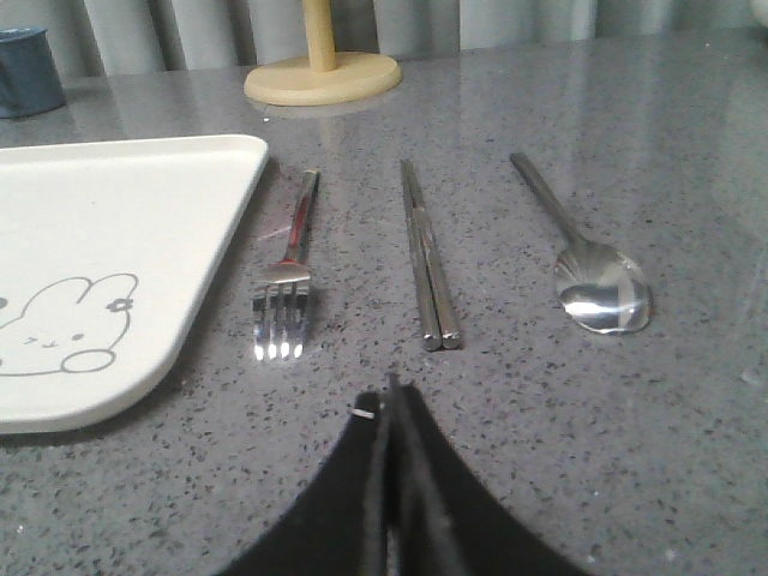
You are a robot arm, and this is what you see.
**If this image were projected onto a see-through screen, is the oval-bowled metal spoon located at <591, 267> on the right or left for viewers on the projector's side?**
right

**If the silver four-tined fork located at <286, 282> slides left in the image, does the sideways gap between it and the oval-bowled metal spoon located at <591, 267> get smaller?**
no

